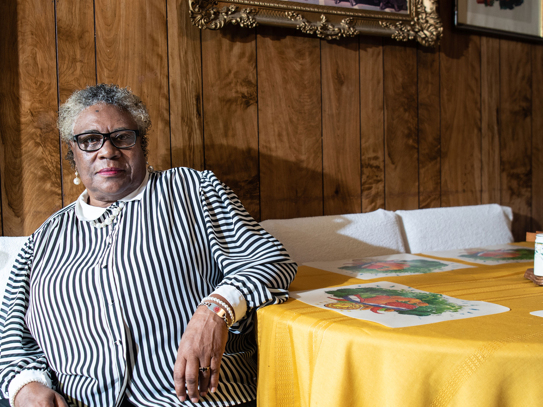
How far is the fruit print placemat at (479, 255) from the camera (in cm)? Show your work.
Endpoints: (430, 255), (528, 247)
Real span ≈ 32.6 cm
Span in the image = √((528 − 430)² + (255 − 247)²) = 98 px
Focal length ≈ 570 px
Depth = focal length × real span ÷ span in the image = 570 × 32.6 ÷ 98 = 189.6 cm
